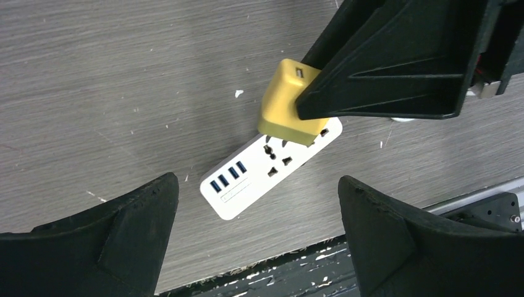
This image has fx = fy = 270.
Q1. Output the position of the white power strip minus the position of the fingertips, along camera axes x right, y down, z forward, in cm.
A1. (0.7, -0.8, 11.9)

Q2. Please provide the camera-relative position of the glossy yellow plug as an (x, y, z) triple in cm, using the convention x right, y down, z forward.
A2. (1.2, -1.6, 16.7)

